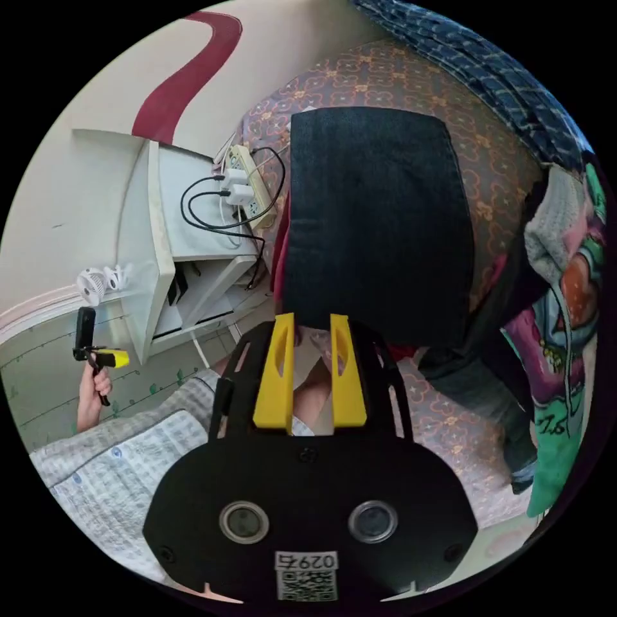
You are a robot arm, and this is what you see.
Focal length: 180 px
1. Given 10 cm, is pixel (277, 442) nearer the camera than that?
yep
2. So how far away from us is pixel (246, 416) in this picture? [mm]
Pixel (246, 416) lies at roughly 60 mm from the camera.
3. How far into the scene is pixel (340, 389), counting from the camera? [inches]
The distance from the camera to pixel (340, 389) is 2.8 in.
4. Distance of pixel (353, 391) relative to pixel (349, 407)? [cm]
Measured point to point, pixel (349, 407) and pixel (353, 391) are 0.7 cm apart.
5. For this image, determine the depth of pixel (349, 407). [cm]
Pixel (349, 407) is at a depth of 6.3 cm.
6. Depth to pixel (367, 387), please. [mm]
Pixel (367, 387) has a depth from the camera of 70 mm.
